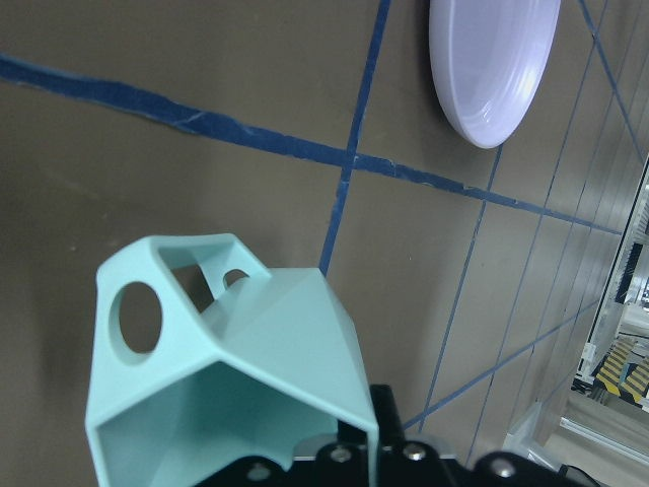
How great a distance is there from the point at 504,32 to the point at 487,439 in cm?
64.8

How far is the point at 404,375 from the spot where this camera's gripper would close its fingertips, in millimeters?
284

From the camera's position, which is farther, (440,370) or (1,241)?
(440,370)

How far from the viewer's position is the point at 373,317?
0.353 m

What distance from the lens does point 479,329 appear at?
0.575m

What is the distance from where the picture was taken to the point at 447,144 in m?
0.368

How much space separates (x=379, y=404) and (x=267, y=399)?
0.074 meters

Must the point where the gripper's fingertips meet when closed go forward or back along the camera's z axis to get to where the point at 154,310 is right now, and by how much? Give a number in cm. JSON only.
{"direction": "forward", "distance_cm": 3.5}

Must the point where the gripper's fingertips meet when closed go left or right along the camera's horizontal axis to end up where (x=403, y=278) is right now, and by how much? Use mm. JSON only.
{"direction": "right", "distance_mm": 48}

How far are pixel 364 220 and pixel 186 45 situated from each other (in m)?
0.162

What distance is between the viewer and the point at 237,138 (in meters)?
0.206

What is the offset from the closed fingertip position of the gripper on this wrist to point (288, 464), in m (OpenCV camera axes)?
(-0.026, 0.018, 0.002)

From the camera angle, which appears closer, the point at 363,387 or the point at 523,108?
the point at 363,387

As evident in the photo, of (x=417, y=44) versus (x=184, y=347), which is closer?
(x=184, y=347)

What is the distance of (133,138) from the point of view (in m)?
0.169

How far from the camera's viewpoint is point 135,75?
0.163 metres

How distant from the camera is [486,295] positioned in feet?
1.834

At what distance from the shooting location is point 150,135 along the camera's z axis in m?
0.174

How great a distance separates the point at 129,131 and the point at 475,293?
441 millimetres

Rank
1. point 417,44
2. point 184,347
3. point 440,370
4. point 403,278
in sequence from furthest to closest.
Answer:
point 440,370 > point 403,278 > point 417,44 > point 184,347

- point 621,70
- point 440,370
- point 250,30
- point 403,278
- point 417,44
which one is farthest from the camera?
point 621,70

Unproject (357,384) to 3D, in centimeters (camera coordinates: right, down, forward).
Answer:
(0.9, 4.1, 14.0)

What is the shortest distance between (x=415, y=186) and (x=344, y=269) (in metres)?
0.091

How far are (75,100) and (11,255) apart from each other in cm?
5.3

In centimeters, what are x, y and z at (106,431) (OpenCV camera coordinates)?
(-5.9, 5.0, 12.6)

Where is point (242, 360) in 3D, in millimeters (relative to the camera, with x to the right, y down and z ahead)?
(-22, 31, 125)

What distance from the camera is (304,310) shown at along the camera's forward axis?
0.171 meters
